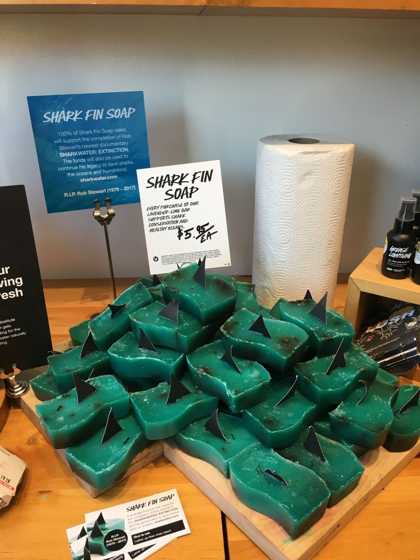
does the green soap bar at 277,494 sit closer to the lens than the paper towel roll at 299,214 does yes
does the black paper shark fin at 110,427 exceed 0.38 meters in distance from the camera yes
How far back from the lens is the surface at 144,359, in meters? The surface at 144,359 sits about 0.640 meters away.
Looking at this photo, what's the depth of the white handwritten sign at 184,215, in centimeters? Maybe 74.9 centimeters.
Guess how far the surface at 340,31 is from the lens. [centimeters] Around 82.2 centimeters.
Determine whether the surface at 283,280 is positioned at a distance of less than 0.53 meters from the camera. no
